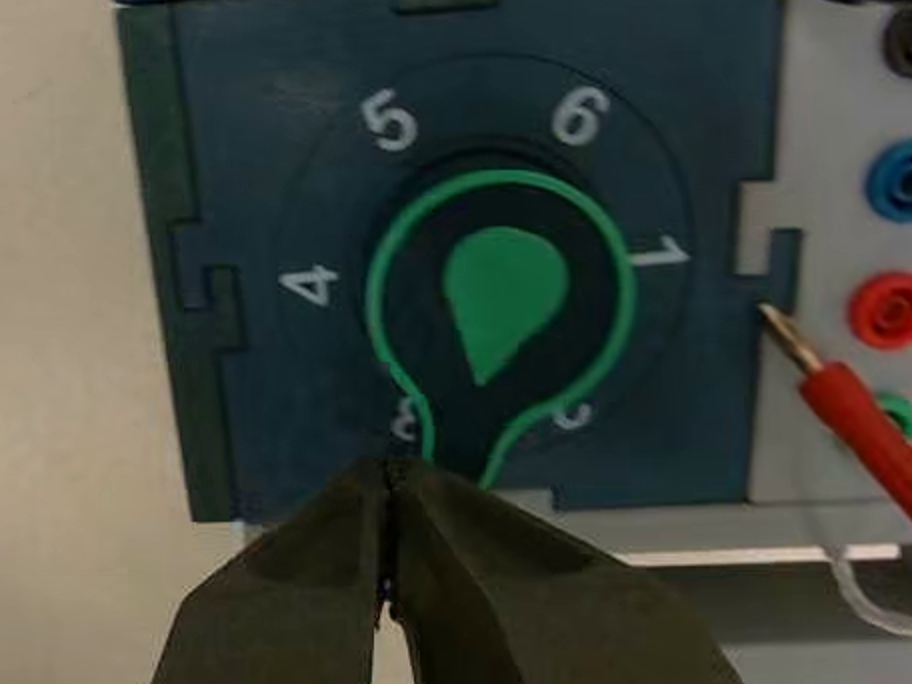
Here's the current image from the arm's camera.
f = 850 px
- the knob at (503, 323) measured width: 0.041 m
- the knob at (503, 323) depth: 0.133 m
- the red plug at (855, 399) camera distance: 0.134 m
